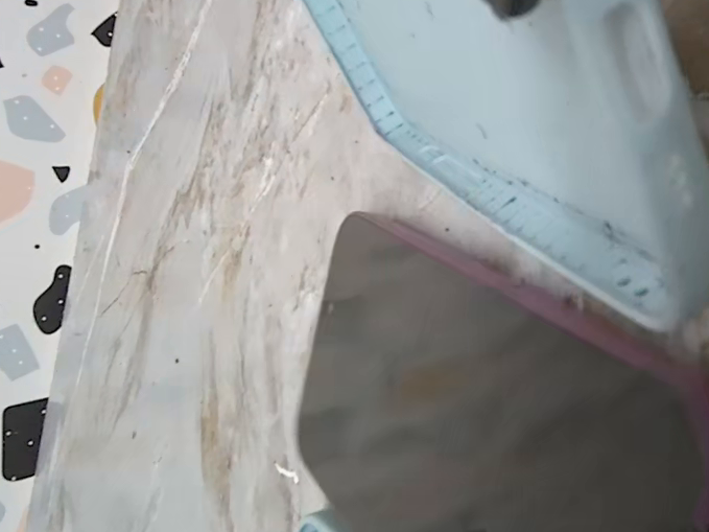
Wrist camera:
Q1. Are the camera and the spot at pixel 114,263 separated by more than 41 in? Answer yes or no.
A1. no

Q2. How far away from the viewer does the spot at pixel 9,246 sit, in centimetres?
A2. approx. 63.7 cm

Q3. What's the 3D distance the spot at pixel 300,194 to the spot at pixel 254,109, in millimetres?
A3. approx. 68 mm

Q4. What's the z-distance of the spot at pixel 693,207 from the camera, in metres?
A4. approx. 0.075 m

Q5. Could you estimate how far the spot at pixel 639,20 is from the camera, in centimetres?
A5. approx. 6.4 cm

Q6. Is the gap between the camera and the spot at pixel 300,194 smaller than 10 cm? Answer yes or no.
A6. no

